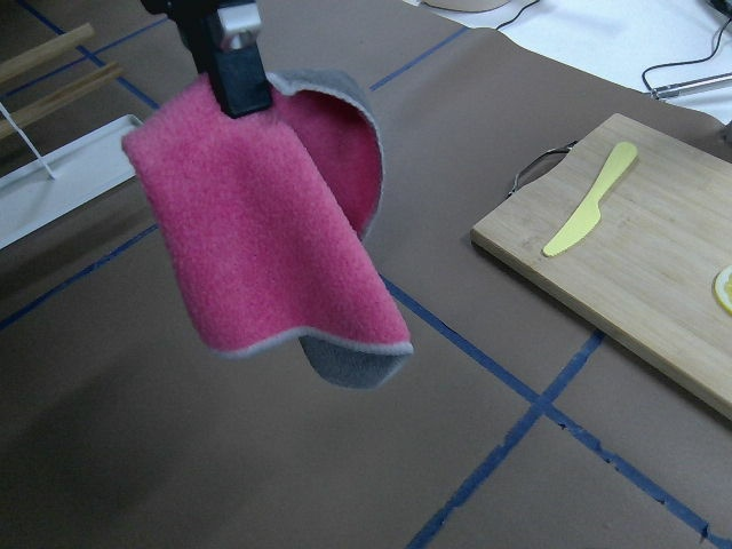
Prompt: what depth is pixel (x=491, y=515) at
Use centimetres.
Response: 35.9 cm.

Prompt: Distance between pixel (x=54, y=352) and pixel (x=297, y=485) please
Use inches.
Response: 10.3 in.

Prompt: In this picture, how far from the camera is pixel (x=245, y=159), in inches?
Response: 8.8 in.

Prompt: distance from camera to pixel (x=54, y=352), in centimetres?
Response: 47.3 cm.

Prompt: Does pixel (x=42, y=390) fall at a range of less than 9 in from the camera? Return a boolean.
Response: False

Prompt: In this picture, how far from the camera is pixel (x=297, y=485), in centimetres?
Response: 38.3 cm.

